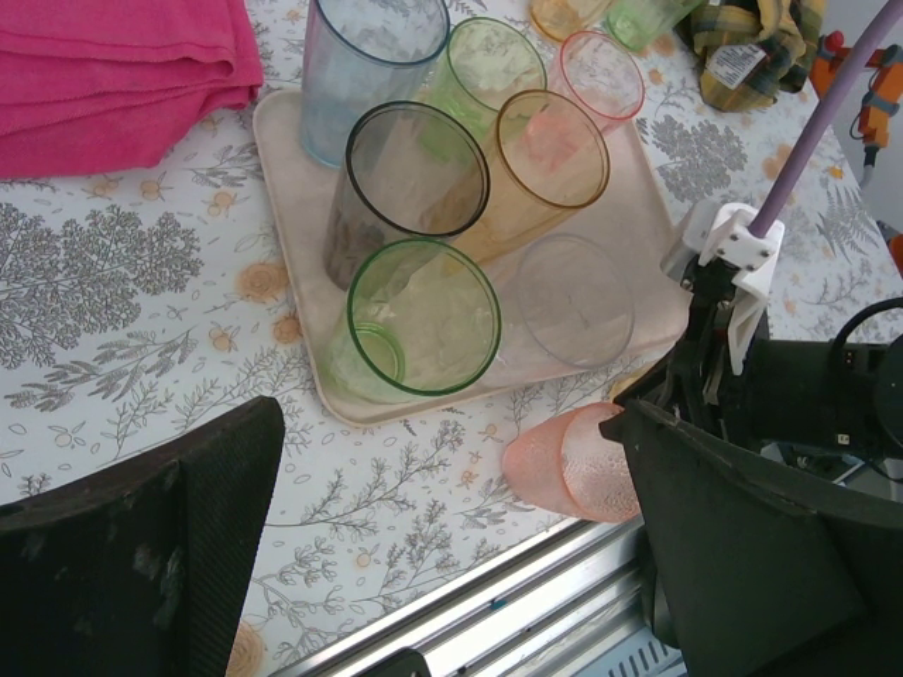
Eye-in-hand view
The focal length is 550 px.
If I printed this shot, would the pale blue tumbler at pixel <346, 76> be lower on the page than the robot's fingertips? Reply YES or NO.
NO

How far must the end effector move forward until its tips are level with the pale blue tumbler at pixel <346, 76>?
Around 9.8 inches

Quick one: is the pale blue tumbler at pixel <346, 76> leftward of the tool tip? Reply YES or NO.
YES

